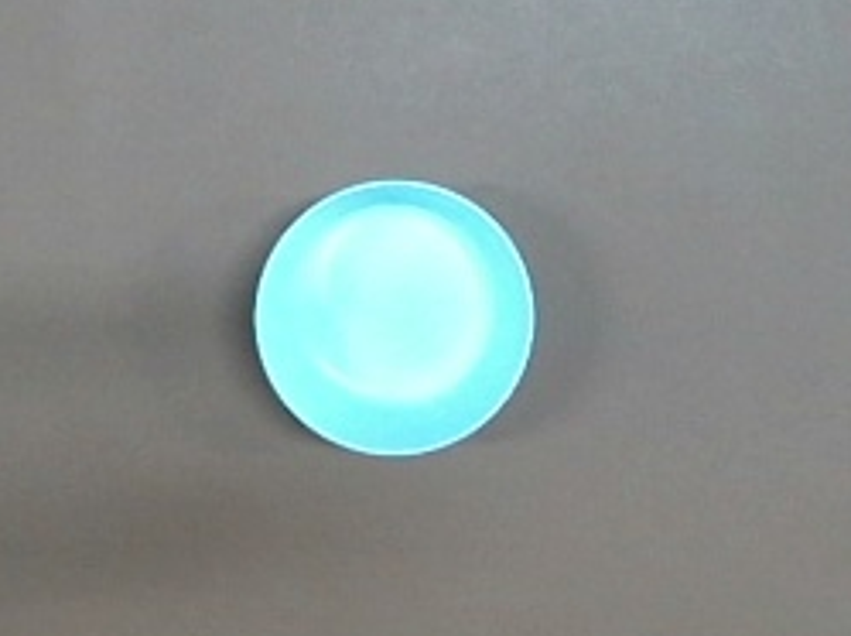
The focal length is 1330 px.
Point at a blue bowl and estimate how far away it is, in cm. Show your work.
Pixel: (398, 316)
Opposite edges: (254, 319), (534, 319)
Span in pixels = 534 - 254 = 280 px
True span ≈ 12.4 cm
Depth = focal length × true span / span in pixels = 1330 × 12.4 / 280 = 58.9 cm
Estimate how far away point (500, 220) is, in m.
0.606
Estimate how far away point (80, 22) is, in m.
0.591
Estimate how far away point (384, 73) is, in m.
0.594
